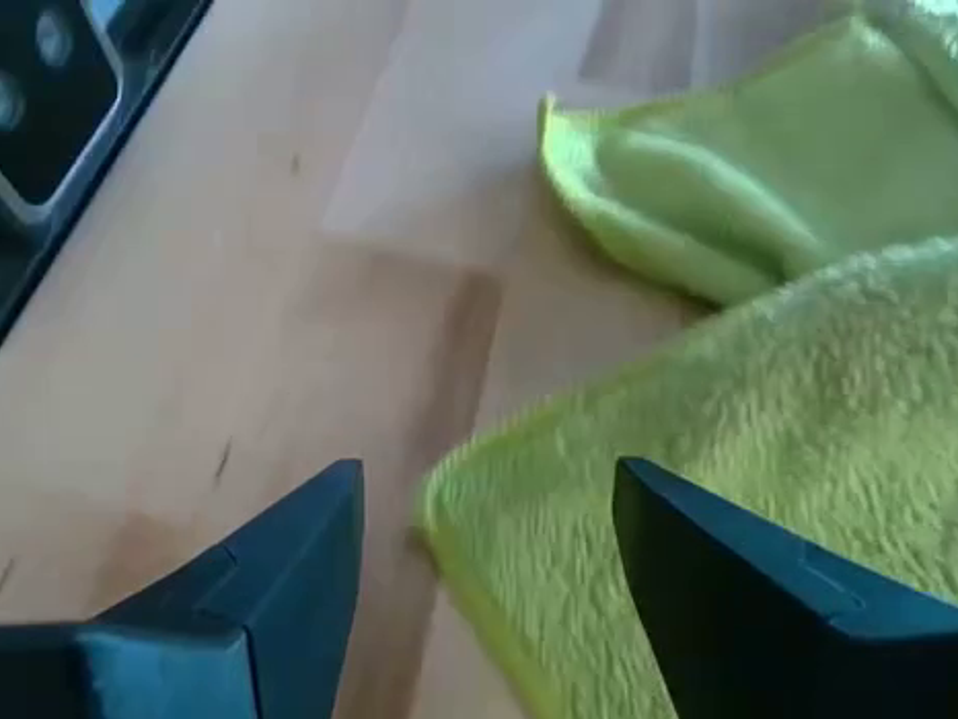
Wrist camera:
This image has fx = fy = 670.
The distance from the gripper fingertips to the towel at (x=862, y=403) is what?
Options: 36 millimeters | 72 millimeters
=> 72 millimeters
